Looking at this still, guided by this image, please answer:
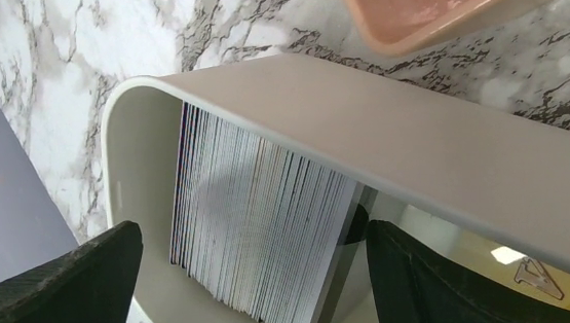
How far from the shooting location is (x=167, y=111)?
0.15 metres

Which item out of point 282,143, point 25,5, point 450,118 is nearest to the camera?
point 282,143

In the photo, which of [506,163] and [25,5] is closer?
[506,163]

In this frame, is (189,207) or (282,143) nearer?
(282,143)

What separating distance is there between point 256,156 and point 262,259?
3.8cm

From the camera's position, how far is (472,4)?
6.4cm

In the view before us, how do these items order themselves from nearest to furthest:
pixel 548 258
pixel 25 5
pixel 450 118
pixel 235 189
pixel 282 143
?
pixel 548 258, pixel 282 143, pixel 450 118, pixel 235 189, pixel 25 5

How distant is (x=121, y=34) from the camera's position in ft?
0.84

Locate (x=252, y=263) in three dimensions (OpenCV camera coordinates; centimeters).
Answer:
(-1.2, 3.6, 15.7)

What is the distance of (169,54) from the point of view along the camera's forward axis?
0.24 meters

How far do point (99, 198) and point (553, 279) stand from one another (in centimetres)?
29.4

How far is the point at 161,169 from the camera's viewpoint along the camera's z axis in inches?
6.37

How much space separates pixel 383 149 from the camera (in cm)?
10.2

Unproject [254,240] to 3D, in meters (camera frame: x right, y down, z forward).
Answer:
(-0.011, 0.027, 0.152)

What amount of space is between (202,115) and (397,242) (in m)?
0.07

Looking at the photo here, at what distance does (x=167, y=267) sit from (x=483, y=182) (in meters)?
0.13

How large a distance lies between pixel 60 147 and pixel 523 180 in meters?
0.34

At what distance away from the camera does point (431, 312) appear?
0.296 feet

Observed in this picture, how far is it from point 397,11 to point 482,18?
0.01 meters

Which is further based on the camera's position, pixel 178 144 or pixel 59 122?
pixel 59 122

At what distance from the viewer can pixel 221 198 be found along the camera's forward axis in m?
0.15

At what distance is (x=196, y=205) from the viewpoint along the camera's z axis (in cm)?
16.1

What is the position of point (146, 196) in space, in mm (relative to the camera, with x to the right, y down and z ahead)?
(-51, 13, 162)
